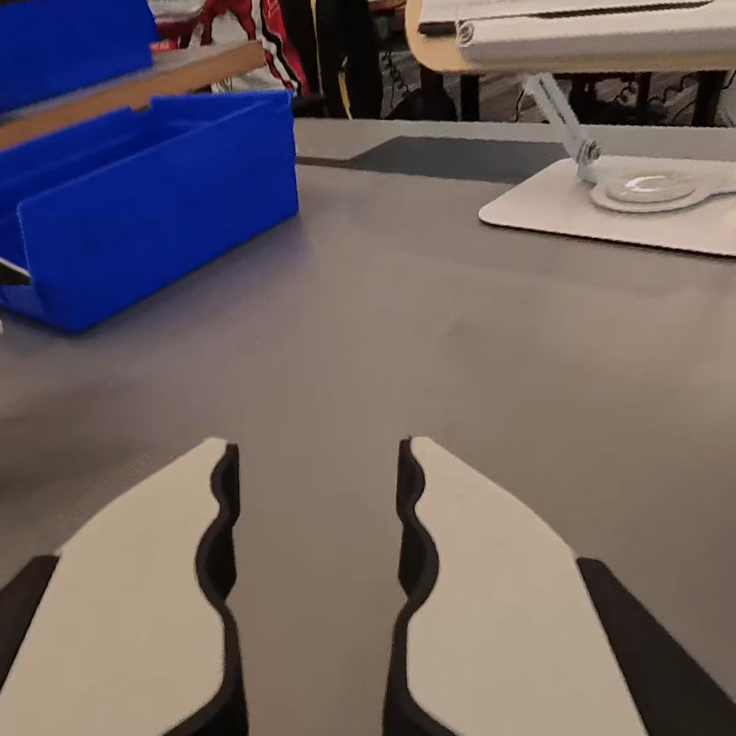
**How far from the camera would you say pixel (19,386) is? Tell me briefly.**
Pixel (19,386) lies at roughly 42.4 centimetres from the camera.

**How far into the scene is pixel (58,732), counting from the camera? Tell me briefly.**
From the lens, pixel (58,732) is about 5.8 centimetres away.

**Who's closer to the camera, pixel (327,255) or pixel (433,322)? Tell me briefly.**
Between pixel (327,255) and pixel (433,322), the one that comes first in depth is pixel (433,322).

**In terms of depth, which comes first from the camera: pixel (605,176) or pixel (153,568)? Tell me briefly.**
For pixel (605,176) versus pixel (153,568), closer to the camera is pixel (153,568).

**In this picture, how far from the camera is pixel (339,326)? Tell me briefly.**
Relative to the camera, pixel (339,326) sits at a depth of 43.5 centimetres.

**Compute the norm of the vector from pixel (339,326) to pixel (58,732). Tell me briefly.**
The vector from pixel (339,326) to pixel (58,732) has a length of 38.2 centimetres.

